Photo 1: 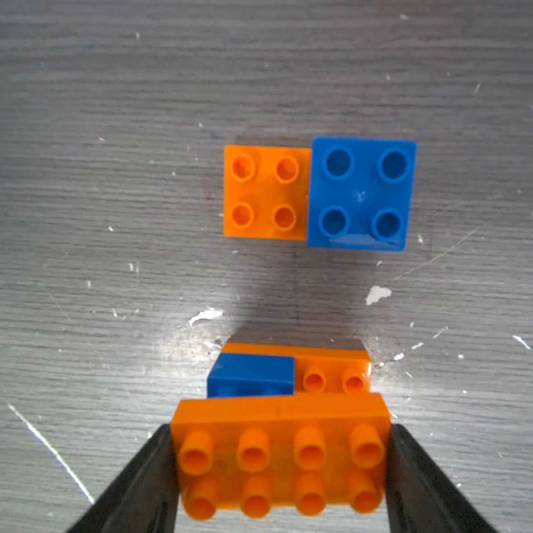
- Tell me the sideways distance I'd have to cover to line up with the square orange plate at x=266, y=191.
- left by 1.0cm
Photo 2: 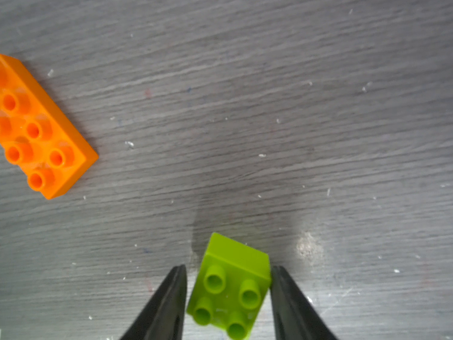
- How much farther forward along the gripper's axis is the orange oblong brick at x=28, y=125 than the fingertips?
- 2.8cm
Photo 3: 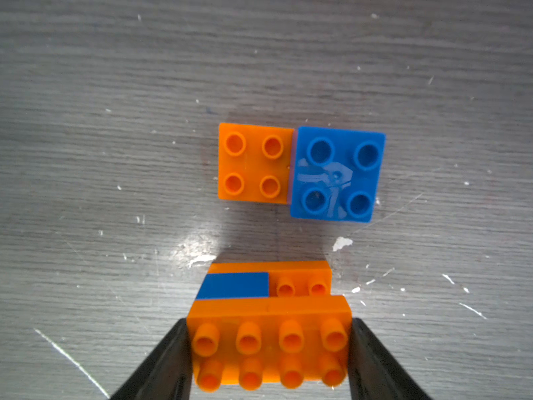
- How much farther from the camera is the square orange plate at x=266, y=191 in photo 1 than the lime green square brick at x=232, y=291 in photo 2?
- 2.5cm
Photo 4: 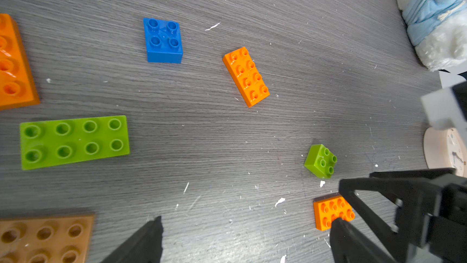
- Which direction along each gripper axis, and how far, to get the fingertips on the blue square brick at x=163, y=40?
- left by 7.5cm, up by 8.0cm, forward by 12.6cm
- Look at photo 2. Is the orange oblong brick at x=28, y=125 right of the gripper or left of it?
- left
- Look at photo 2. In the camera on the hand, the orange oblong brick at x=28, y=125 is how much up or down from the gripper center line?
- up by 5.9cm
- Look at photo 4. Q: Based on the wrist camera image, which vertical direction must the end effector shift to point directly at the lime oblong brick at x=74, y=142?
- up
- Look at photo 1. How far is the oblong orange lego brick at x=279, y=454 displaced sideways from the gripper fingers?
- left by 0.3cm
